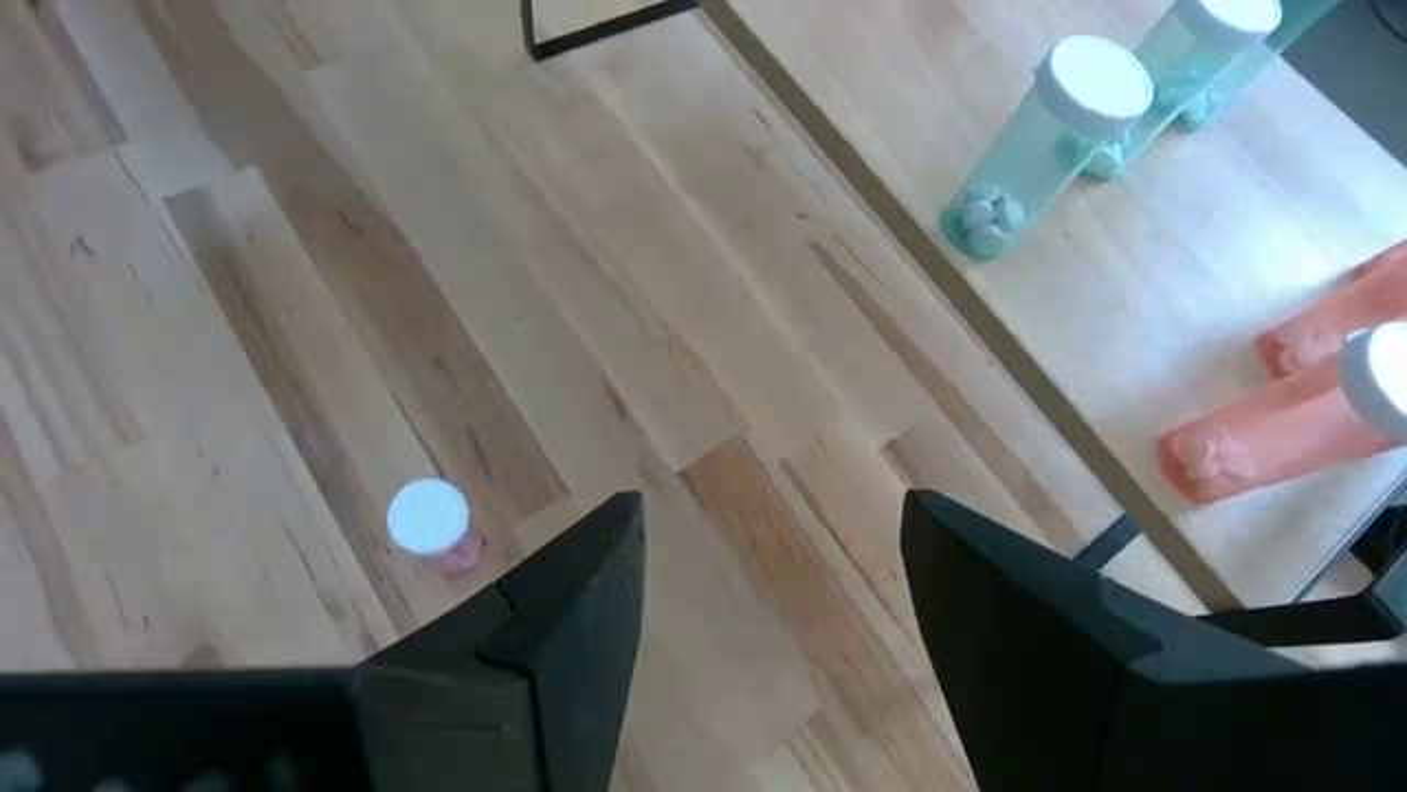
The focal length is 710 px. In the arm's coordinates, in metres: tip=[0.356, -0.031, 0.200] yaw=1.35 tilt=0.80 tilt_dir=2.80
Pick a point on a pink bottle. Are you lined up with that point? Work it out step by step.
Pink bottle: pixel (1322, 419)
Going straight down, the gripper lands at: (682, 649)
Error right in the picture ≈ 0.126 m
Error up in the picture ≈ 0.032 m
Picture right, in the arm's axes = (cos(yaw), sin(yaw)) = (cos(1.35), sin(1.35)) = (0.219, 0.976)
Picture up, in the arm's axes = (-sin(yaw), cos(yaw)) = (-0.976, 0.219)
Move = error right × picture right + error up × picture up = 0.126 × (0.219, 0.976) + 0.032 × (-0.976, 0.219) = (-0.004, 0.130) m
Target = tip + move = (0.356, -0.031) + (-0.004, 0.130) = (0.352, 0.099) m
Length of the move = √((-0.004)² + 0.130²) = 0.130 m
Lined up (within 0.02 m)? 0.130 ≥ 0.02, so no
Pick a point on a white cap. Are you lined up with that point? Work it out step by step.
White cap: pixel (1091, 75)
Going straight down, the gripper lands at: (682, 649)
Error right in the picture ≈ 0.076 m
Error up in the picture ≈ 0.107 m
Picture right, in the arm's axes = (cos(yaw), sin(yaw)) = (cos(1.35), sin(1.35)) = (0.219, 0.976)
Picture up, in the arm's axes = (-sin(yaw), cos(yaw)) = (-0.976, 0.219)
Move = error right × picture right + error up × picture up = 0.076 × (0.219, 0.976) + 0.107 × (-0.976, 0.219) = (-0.088, 0.098) m
Target = tip + move = (0.356, -0.031) + (-0.088, 0.098) = (0.268, 0.067) m
Length of the move = √((-0.088)² + 0.098²) = 0.132 m
Lined up (within 0.02 m)? 0.132 ≥ 0.02, so no
